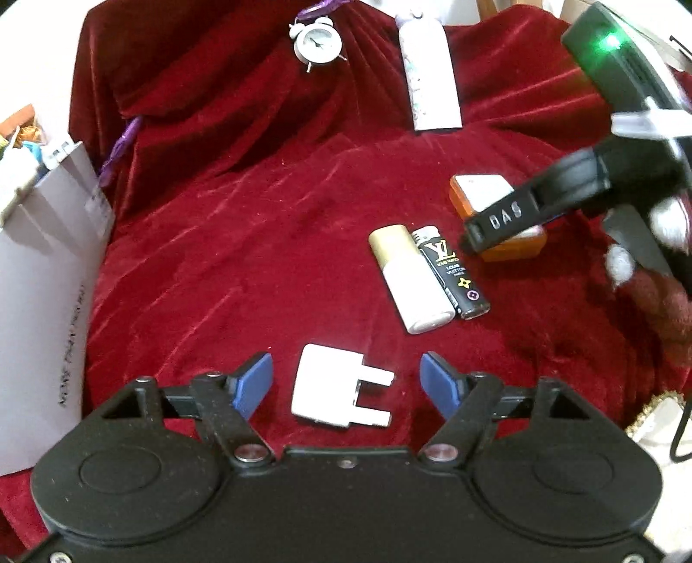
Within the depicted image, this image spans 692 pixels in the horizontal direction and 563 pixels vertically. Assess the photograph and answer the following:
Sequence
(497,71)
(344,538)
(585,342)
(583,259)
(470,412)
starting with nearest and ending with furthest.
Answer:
(344,538) < (470,412) < (585,342) < (583,259) < (497,71)

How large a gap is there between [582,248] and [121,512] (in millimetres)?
297

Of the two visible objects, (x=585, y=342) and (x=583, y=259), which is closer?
(x=585, y=342)

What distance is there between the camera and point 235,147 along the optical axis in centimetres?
32.0

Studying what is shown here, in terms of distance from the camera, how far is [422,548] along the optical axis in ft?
0.12

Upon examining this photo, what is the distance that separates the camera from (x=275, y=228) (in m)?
0.25

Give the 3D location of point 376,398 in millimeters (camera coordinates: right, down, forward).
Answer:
(14, 62, 163)

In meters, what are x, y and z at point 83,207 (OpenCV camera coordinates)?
(-0.263, -0.073, 0.236)

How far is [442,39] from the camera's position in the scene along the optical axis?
0.31m

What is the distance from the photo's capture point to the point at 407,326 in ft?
0.60

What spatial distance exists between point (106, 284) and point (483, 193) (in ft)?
1.06

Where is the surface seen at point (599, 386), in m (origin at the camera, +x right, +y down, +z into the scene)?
(0.146, 0.061, 0.140)

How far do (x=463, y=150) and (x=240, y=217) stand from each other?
0.786ft

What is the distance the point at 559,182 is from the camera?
11.0 cm

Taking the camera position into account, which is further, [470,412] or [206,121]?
[206,121]

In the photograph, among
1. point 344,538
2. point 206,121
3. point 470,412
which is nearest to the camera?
point 344,538

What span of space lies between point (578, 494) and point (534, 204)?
116 mm

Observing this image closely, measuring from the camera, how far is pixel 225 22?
232mm

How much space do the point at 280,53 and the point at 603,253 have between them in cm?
36.5

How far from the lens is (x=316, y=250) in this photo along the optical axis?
238 millimetres

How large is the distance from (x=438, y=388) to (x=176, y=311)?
18.1cm

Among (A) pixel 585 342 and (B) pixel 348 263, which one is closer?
(A) pixel 585 342

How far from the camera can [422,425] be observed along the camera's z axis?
0.15 metres
